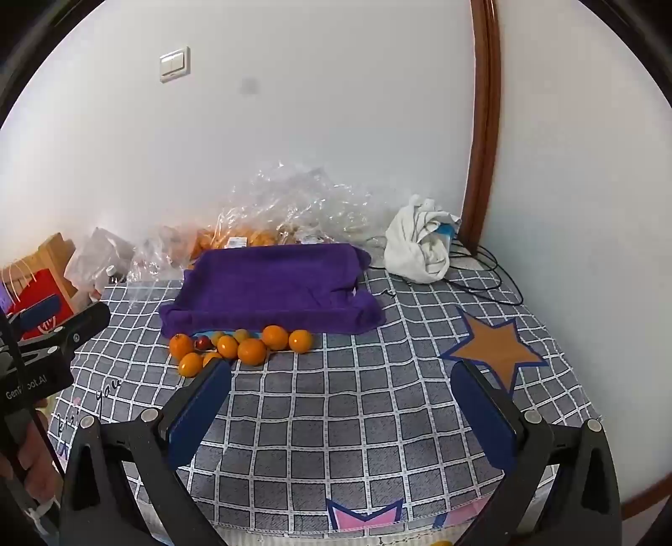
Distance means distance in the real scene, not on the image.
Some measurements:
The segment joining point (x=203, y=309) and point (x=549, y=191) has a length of 726 mm.
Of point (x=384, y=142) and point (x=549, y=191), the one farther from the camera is point (x=384, y=142).
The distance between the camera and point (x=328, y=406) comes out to 294 mm.
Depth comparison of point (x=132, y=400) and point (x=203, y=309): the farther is point (x=203, y=309).
